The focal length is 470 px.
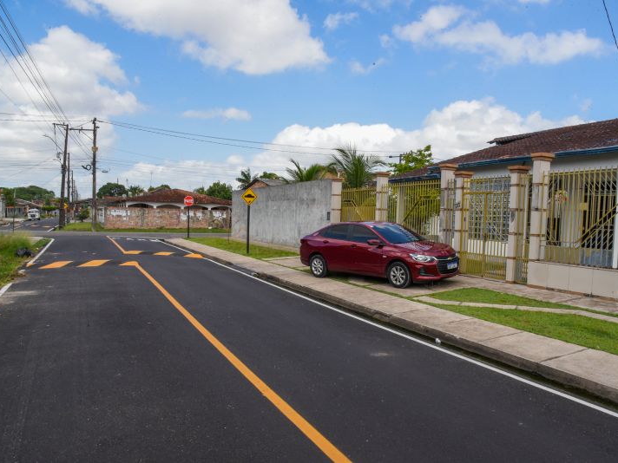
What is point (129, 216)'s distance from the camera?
4653cm

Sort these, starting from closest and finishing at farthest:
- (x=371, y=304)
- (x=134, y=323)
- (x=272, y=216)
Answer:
(x=134, y=323) → (x=371, y=304) → (x=272, y=216)

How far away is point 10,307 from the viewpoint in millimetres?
8742

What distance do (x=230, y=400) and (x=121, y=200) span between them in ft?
206

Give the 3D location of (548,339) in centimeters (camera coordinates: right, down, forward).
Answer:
(353, 159, 691)

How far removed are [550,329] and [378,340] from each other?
2835 millimetres

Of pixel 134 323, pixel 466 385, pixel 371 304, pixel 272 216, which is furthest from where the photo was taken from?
pixel 272 216

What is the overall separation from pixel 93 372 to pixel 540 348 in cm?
574

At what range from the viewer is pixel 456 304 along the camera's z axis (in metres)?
9.34

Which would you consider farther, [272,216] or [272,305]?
[272,216]

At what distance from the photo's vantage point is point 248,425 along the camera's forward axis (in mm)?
4074

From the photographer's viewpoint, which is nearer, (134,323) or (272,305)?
(134,323)

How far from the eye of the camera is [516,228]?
11.4m

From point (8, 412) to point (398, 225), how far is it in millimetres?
9982

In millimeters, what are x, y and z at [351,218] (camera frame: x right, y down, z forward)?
(1581, -494, 17297)

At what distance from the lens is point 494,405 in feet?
15.5

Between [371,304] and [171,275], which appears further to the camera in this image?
[171,275]

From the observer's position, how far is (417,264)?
10891mm

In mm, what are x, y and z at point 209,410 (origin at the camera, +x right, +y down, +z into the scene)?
(-921, 1662, 4355)

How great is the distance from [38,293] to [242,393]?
7481 millimetres

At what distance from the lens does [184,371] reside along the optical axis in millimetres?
5387

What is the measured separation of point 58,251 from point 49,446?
729 inches

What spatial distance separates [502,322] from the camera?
7859 millimetres
